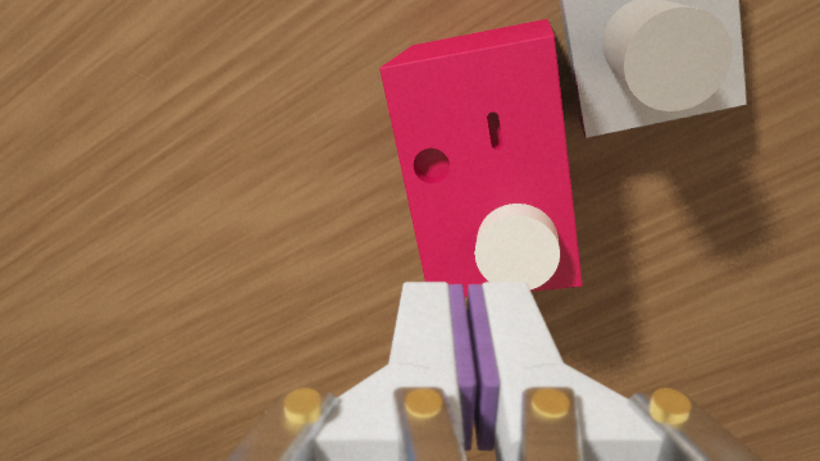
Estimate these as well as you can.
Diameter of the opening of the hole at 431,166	0.6 inches
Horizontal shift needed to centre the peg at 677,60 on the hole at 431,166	3.6 inches
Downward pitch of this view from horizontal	65°
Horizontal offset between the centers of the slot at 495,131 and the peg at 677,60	2.5 inches
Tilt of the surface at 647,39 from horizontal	0°
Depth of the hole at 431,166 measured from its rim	0.3 inches
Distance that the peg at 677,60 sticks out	2.5 inches
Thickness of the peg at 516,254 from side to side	1.3 inches
